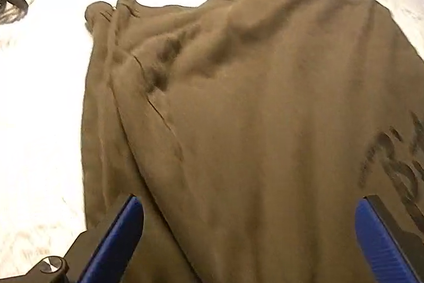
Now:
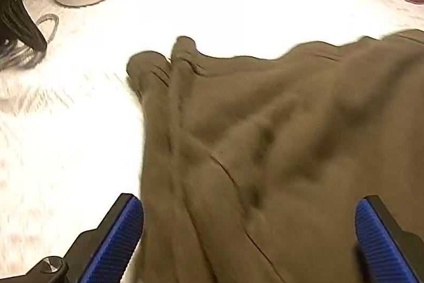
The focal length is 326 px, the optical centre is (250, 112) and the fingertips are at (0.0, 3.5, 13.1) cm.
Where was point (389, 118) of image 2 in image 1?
[278, 42]
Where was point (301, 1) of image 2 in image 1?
out of view
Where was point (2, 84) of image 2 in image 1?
out of view
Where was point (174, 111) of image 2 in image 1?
[111, 34]
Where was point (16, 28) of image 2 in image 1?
out of view
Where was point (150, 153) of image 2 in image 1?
[94, 62]
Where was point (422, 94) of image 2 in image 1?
[313, 24]
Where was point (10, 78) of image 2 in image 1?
[0, 28]
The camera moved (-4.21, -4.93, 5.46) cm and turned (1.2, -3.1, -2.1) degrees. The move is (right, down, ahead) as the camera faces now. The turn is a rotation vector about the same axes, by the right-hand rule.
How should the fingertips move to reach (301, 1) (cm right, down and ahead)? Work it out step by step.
Match in image 1: out of view, so can't triangulate
Estimated depth ~ 27.1 cm
Right of the camera ~ 4.5 cm
Down from the camera ~ -9.7 cm
Offset = (right, down, depth) - fingertips = (4.5, -9.7, 27.1) - (0.0, 3.5, 13.1) = (4.5, -13.2, 14.0) cm
Between the fingers? no
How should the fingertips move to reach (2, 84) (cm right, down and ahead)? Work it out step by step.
Match in image 1: out of view, so can't triangulate
Estimated depth ~ 14.7 cm
Right of the camera ~ -14.2 cm
Down from the camera ~ -1.6 cm
Offset = (right, down, depth) - fingertips = (-14.2, -1.6, 14.7) - (0.0, 3.5, 13.1) = (-14.2, -5.1, 1.6) cm
Between the fingers? no
